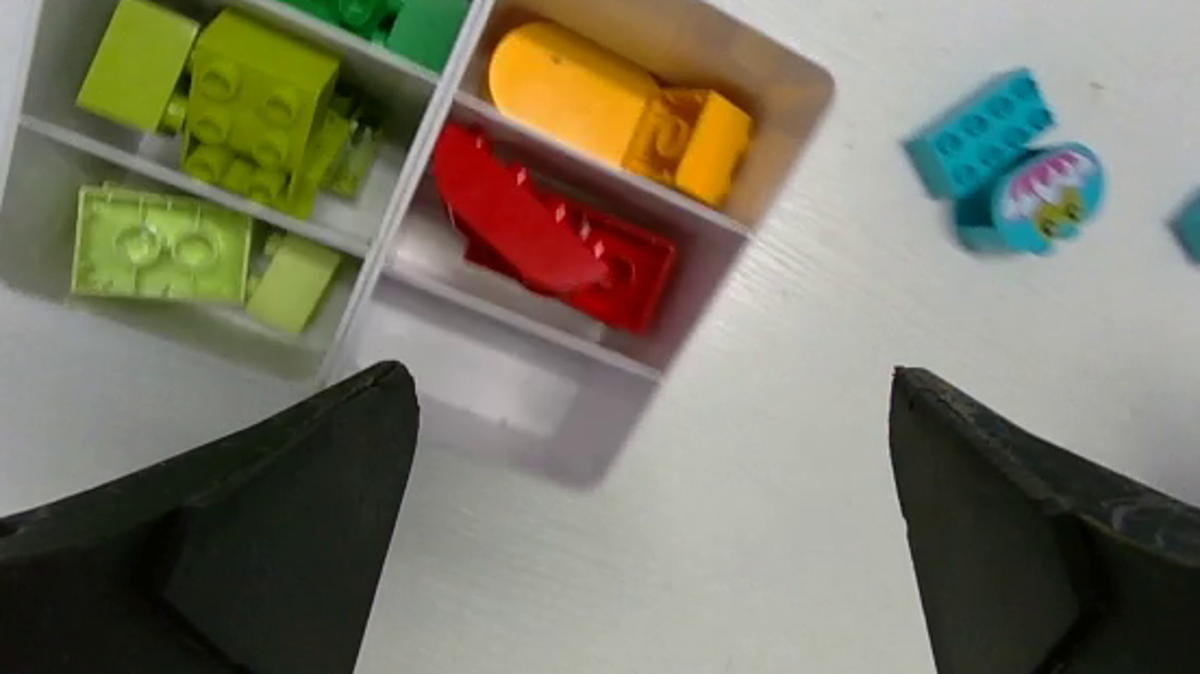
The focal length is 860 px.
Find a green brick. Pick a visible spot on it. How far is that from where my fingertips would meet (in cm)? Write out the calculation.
Where the fingertips would meet: at (648, 384), depth: about 14.9 cm
Green brick: at (146, 246), depth: about 26.7 cm
Forward = object depth - fingertip depth = 26.7 - 14.9 = 11.8 cm
Right of the fingertips: about -16.3 cm
Down from the fingertips: about -3.0 cm
Total distance = sqrt(forward^2 + right^2 + down^2) = sqrt(11.8^2 + (-16.3)^2 + (-3.0)^2) = 20.3 cm
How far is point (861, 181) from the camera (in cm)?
38.9
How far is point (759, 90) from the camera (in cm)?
26.3
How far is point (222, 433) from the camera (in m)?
0.317
